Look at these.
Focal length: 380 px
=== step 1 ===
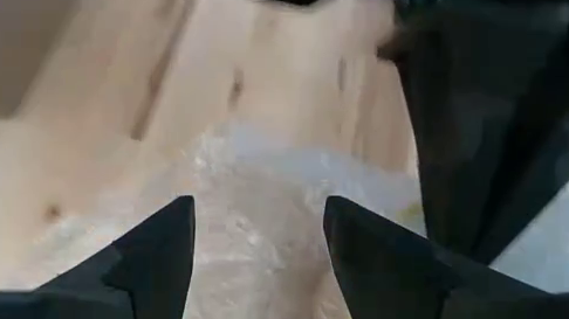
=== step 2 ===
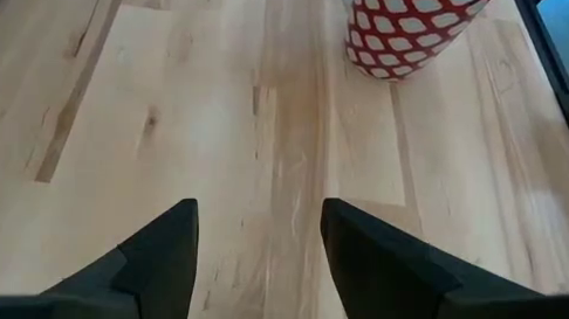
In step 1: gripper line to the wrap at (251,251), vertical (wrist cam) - 8 cm down.
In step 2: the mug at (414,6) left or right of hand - Right.
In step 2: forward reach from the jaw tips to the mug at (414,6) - 15 cm.
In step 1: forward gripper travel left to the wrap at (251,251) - 10 cm.
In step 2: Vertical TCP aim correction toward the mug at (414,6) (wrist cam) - Up.
